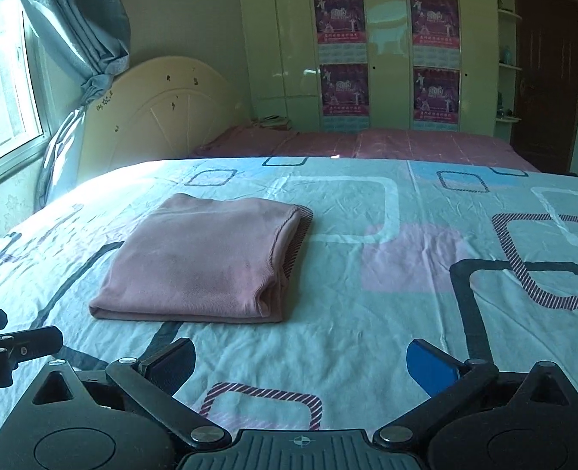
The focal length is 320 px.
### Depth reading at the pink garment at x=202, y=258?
Approx. 0.40 m

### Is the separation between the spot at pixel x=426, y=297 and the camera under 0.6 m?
Yes

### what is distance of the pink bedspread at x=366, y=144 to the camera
Approx. 1.72 m

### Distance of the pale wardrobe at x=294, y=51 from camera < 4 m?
Yes

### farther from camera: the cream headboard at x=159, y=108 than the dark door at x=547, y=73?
No

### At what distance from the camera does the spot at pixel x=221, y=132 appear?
Approx. 2.16 m

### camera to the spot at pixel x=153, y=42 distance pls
Approx. 1.42 m

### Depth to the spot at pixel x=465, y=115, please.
Approx. 2.31 m

